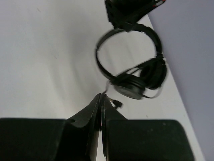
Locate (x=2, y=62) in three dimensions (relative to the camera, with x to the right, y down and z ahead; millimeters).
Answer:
(-272, -52, 336)

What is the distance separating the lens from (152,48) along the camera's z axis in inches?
23.87

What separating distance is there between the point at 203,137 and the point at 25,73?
0.693 m

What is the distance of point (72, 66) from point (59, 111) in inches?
5.76

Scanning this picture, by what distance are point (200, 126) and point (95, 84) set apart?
1.526ft

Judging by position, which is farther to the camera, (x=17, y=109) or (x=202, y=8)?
(x=202, y=8)

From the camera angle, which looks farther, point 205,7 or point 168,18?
point 168,18

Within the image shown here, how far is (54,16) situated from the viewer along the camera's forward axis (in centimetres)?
42.7

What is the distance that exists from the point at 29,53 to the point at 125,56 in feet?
1.106

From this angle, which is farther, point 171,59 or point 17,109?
point 171,59

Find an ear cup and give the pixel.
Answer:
[130,88]

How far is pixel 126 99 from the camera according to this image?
48.5 centimetres

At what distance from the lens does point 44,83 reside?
0.372 metres

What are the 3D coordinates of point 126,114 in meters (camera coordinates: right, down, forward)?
(0.071, 0.115, 0.472)

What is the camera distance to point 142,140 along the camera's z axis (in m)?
0.032

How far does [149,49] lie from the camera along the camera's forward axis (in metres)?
0.599

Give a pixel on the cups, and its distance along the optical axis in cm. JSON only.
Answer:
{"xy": [155, 71], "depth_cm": 25.6}

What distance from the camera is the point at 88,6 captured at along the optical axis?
496 mm

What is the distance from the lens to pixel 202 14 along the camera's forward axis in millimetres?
444
